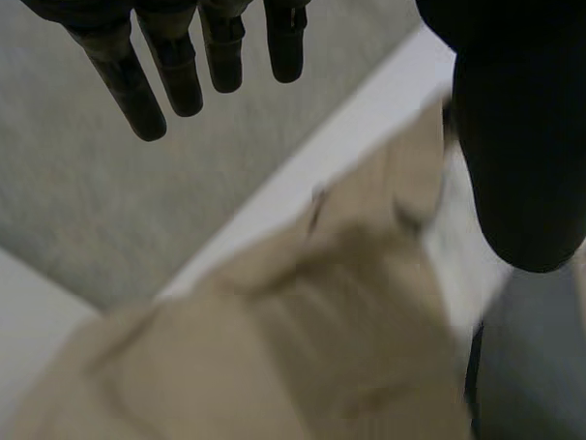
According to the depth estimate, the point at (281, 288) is two hundred ninety millimetres from the camera.
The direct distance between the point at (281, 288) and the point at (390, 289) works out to ninety millimetres.
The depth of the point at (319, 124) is five hundred ninety-nine millimetres.
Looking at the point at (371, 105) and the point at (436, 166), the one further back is the point at (371, 105).
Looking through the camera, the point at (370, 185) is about three hundred one millimetres away.
